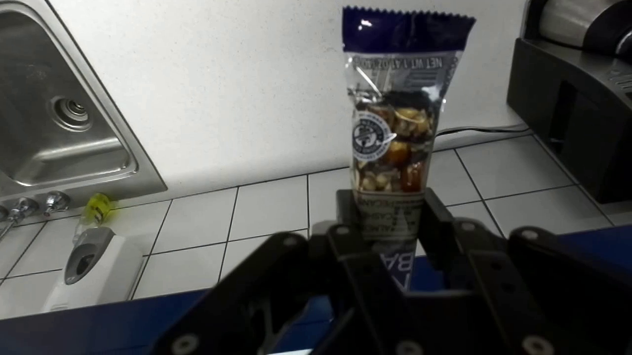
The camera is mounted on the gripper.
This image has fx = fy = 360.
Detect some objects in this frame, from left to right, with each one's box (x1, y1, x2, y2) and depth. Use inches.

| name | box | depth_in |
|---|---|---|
| stainless steel sink | [0, 0, 166, 208] | 40.9 |
| metal faucet | [0, 197, 39, 241] | 40.8 |
| metal faucet | [43, 191, 70, 217] | 40.1 |
| yellow soap bottle | [73, 193, 112, 245] | 39.9 |
| black coffee machine | [507, 0, 632, 203] | 24.9 |

